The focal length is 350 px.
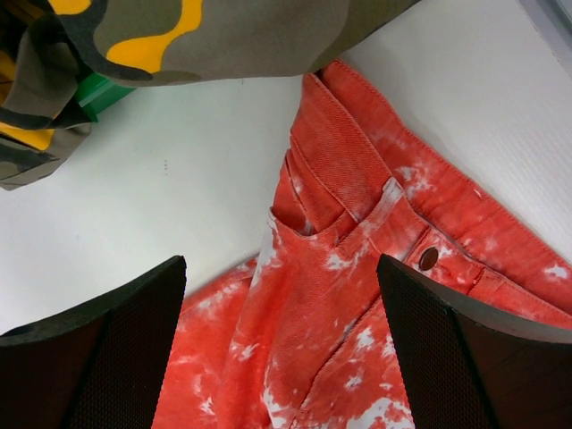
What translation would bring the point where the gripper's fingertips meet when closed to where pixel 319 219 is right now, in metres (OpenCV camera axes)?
(0.024, -0.018, 0.070)

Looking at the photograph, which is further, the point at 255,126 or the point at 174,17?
the point at 255,126

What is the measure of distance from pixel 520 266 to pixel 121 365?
262 millimetres

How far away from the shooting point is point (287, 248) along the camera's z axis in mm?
246

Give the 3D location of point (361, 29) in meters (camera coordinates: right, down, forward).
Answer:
(0.042, -0.101, 0.189)

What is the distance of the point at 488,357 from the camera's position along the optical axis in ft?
0.226

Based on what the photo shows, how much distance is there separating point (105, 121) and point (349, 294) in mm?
278

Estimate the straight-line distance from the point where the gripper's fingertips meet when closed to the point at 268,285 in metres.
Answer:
0.111

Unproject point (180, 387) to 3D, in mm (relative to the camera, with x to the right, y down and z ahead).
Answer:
(-109, 181, 364)

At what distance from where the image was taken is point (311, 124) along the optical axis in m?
0.222

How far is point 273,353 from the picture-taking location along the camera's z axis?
243 millimetres

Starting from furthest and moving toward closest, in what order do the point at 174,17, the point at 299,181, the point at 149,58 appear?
the point at 299,181 → the point at 149,58 → the point at 174,17

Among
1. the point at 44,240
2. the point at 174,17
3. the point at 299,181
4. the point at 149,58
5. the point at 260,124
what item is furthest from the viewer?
the point at 44,240

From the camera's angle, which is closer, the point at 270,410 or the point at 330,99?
the point at 330,99

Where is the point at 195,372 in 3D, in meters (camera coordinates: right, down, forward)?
(-0.091, 0.160, 0.355)

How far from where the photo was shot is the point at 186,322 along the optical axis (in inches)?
12.97

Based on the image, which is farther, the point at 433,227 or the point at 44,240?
the point at 44,240

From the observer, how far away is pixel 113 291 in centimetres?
10.5

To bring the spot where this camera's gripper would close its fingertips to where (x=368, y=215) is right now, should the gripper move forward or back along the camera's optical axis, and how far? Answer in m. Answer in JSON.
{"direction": "forward", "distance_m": 0.066}

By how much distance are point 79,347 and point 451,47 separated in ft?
0.898

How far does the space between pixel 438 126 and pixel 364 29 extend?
0.100 m

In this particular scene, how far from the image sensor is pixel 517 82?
23.4cm

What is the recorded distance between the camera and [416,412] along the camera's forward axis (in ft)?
0.353

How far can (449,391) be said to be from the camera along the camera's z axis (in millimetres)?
86

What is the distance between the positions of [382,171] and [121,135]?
0.249m

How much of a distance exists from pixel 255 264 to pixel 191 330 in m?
0.095

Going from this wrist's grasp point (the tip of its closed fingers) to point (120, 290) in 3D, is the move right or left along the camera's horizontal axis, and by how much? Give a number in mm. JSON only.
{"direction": "left", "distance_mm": 48}
